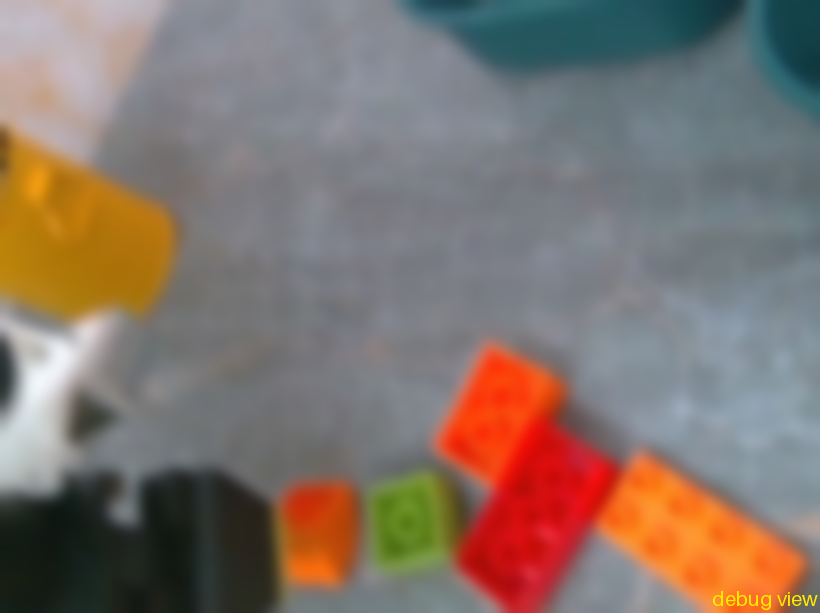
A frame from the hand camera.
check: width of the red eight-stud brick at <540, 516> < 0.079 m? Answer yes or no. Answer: Yes
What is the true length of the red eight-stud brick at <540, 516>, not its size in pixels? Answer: 0.064 m
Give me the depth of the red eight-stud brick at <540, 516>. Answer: 0.315 m
